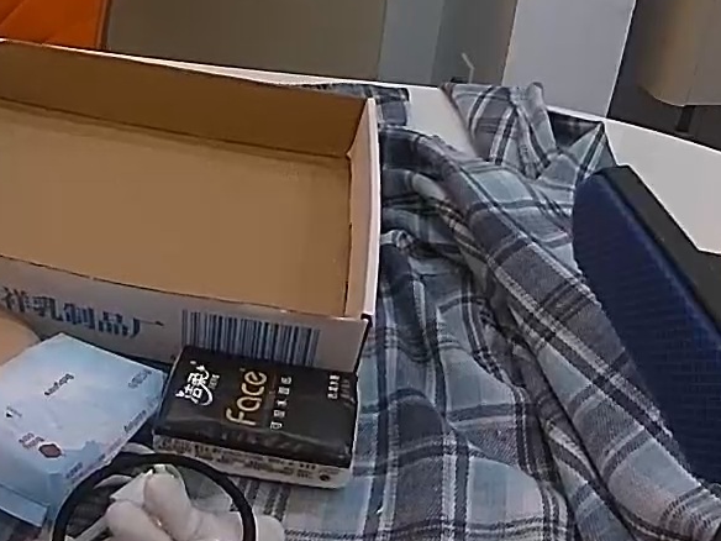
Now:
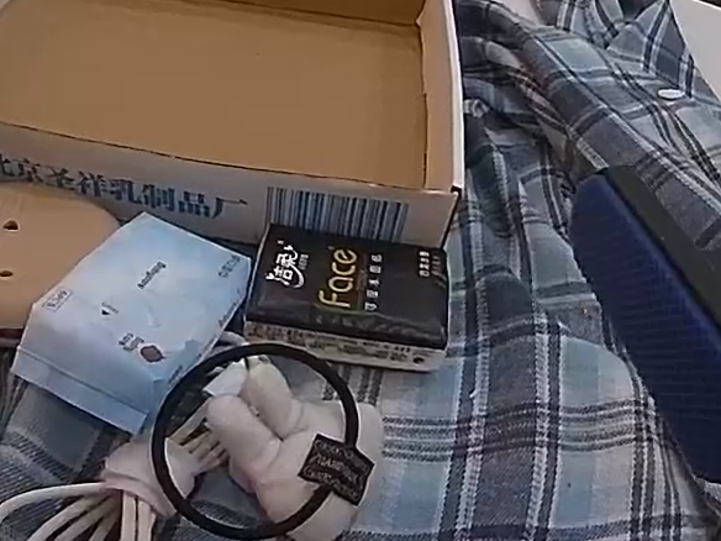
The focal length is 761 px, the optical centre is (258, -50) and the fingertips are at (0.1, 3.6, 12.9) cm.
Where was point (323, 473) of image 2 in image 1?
out of view
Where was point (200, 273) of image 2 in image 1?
[108, 385]
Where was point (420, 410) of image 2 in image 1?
[325, 525]
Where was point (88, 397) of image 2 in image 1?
out of view
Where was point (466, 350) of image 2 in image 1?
[375, 469]
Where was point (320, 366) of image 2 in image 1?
[222, 479]
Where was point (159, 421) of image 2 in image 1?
[60, 520]
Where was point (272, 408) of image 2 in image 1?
[171, 516]
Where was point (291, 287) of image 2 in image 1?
[200, 404]
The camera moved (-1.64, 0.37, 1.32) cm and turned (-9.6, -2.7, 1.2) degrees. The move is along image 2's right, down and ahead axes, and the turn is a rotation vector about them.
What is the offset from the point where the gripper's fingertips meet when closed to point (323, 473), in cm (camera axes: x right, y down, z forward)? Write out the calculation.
Match in image 1: out of view, so can't triangulate
Depth ≈ 16.1 cm
Right of the camera ≈ 1.7 cm
Down from the camera ≈ 13.4 cm
From the fingertips = (right, down, depth) - fingertips = (1.7, 13.4, 16.1) - (0.1, 3.6, 12.9) = (1.6, 9.8, 3.2) cm
Would closing now pinch that exact spot? no
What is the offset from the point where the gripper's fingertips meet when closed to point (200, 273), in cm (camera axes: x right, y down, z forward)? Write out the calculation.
Match in image 1: (108, 385)
Lens distortion: too large to triangulate
Depth ≈ 21.9 cm
Right of the camera ≈ -1.8 cm
Down from the camera ≈ 10.0 cm
From the fingertips = (right, down, depth) - fingertips = (-1.8, 10.0, 21.9) - (0.1, 3.6, 12.9) = (-1.9, 6.4, 9.0) cm
Would closing now pinch that exact spot? no
